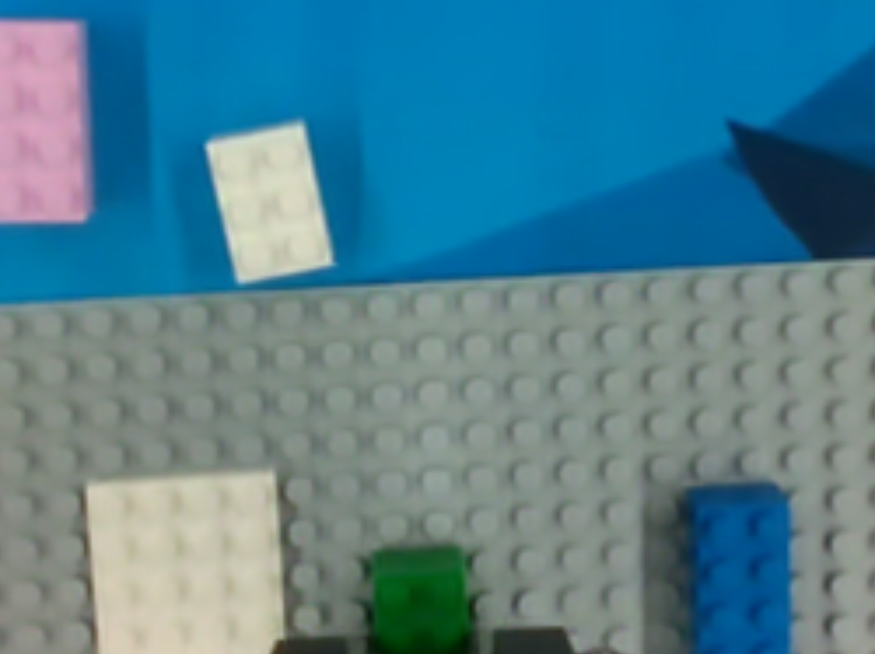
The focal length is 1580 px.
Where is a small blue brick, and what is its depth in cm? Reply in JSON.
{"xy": [740, 512], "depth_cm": 27.0}
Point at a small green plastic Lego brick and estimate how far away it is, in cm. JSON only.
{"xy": [418, 575], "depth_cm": 26.9}
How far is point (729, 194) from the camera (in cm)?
26.9
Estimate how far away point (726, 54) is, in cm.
26.4
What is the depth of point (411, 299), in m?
0.270
